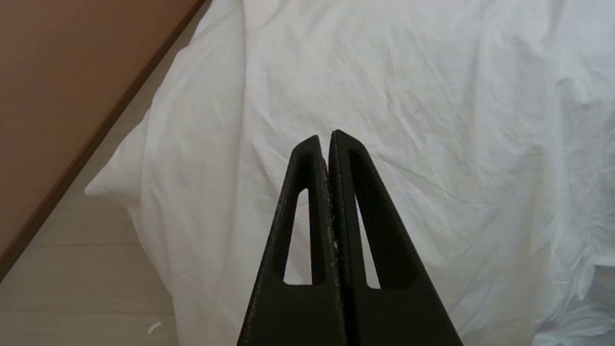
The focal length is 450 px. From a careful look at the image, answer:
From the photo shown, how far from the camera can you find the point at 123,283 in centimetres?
102.2

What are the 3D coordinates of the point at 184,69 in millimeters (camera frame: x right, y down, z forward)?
(-156, -132, 557)

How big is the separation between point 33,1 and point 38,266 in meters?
0.743

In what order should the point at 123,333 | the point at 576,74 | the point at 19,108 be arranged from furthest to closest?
the point at 19,108, the point at 123,333, the point at 576,74

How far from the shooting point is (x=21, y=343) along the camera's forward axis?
0.922 meters

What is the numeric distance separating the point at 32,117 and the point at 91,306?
58.4cm

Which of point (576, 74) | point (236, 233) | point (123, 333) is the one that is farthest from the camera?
point (123, 333)

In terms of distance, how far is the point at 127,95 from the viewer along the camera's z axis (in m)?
1.731

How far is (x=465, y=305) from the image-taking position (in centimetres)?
47.7

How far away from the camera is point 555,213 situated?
17.44 inches

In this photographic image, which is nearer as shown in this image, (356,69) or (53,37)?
(356,69)

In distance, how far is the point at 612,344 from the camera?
51.5cm

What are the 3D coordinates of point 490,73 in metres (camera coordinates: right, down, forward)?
(0.178, -0.097, 0.442)

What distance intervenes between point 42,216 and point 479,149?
1.205 metres

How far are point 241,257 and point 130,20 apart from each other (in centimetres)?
158.4

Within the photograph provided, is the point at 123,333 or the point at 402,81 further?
the point at 123,333

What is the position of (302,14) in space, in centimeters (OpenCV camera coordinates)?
(-0.7, -18.5, 51.6)

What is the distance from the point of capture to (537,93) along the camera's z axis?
431 millimetres

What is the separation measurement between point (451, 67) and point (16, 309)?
3.501ft

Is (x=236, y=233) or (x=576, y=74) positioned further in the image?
(x=236, y=233)

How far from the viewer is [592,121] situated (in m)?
0.426

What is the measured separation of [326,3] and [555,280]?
1.270 feet

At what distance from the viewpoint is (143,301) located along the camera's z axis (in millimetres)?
975
